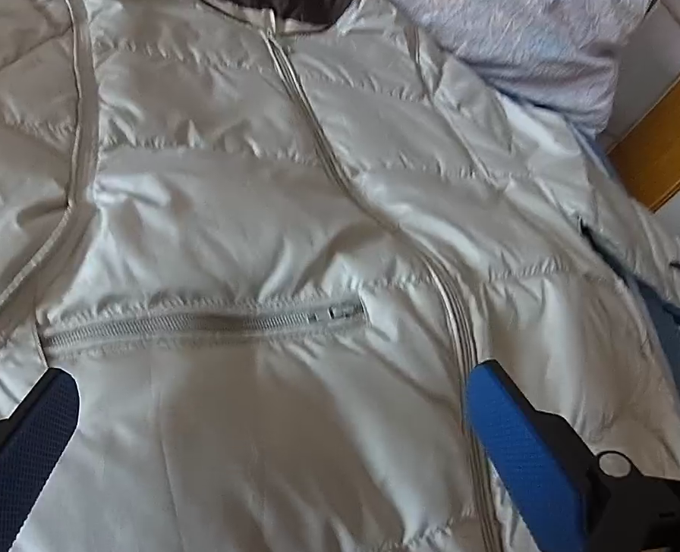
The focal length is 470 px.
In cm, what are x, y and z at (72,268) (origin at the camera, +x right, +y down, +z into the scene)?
(-9.2, -0.1, 14.3)

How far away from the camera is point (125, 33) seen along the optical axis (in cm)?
24.4

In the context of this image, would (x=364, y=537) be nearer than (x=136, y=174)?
Yes

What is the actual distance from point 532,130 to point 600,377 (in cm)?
28.3

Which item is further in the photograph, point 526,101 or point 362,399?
point 526,101

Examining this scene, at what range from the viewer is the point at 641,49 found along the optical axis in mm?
1058

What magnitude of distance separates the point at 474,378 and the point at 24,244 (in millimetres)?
149

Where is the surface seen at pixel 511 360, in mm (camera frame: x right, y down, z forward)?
(86, 43, 220)

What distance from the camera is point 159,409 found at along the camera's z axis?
12.7cm

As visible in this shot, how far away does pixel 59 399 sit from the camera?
88 mm

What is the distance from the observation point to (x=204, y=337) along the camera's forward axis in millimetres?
153

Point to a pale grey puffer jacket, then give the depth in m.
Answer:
(245, 228), 0.176 m

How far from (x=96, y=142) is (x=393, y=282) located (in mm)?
151

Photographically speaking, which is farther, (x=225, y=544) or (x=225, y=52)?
(x=225, y=52)

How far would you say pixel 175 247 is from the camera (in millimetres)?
159

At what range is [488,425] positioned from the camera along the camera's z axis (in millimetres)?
103

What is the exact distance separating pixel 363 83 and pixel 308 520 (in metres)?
0.317

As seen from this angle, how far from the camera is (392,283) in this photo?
0.642 feet
